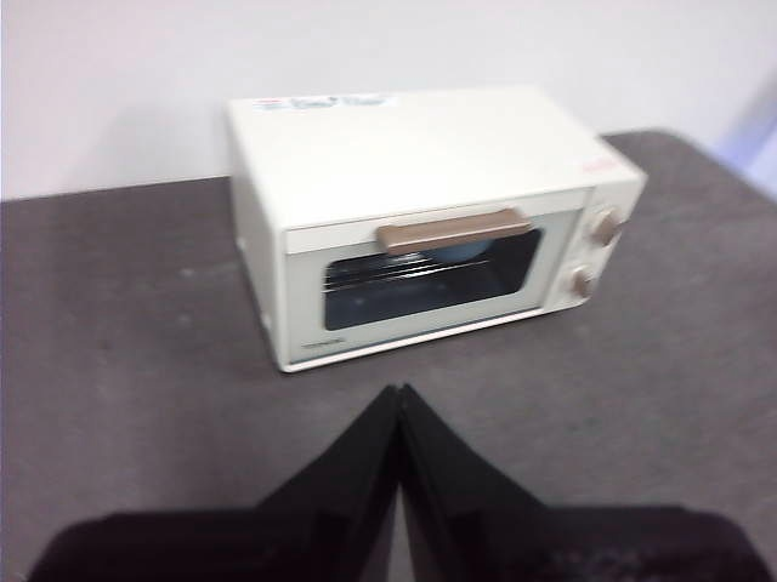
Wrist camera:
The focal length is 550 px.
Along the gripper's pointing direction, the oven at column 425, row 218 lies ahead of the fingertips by 33.6 centimeters.
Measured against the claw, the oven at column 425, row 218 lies right.
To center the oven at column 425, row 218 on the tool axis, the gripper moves 2.2 centimeters to the right and 3.0 centimeters down.
